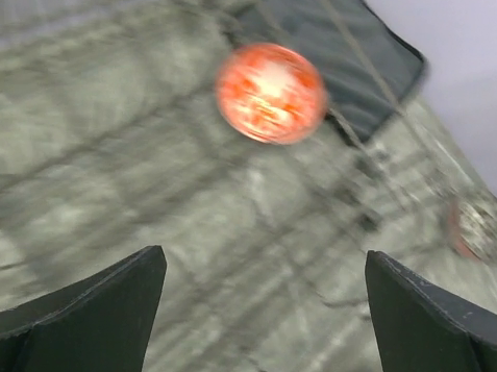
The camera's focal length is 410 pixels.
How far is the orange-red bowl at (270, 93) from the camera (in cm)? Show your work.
True size ~ 12.4 cm
Opposite edges: (220, 71), (322, 117)
Apparent size = sqrt((322 - 220)**2 + (117 - 71)**2) = 112 px
Distance = focal length * true size / apparent size = 410 * 12.4 / 112 = 45.4 cm
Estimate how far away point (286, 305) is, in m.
0.494
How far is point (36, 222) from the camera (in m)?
0.405
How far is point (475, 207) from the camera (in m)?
0.644
